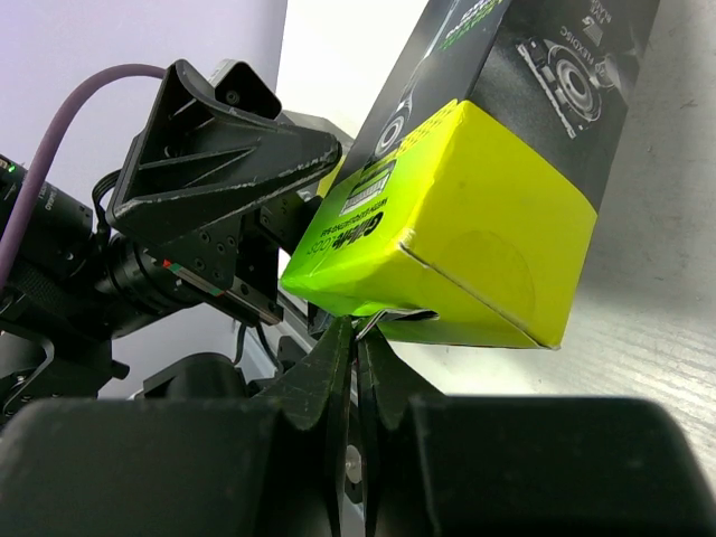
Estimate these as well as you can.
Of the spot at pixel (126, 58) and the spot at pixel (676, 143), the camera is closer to the spot at pixel (676, 143).
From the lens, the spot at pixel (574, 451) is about 31 mm away.
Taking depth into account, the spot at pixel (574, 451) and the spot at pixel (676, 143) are 194 mm apart.
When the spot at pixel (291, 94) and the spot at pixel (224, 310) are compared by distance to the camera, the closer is the spot at pixel (224, 310).
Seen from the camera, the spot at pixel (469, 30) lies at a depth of 143 mm.
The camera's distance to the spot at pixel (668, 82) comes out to 179 mm.
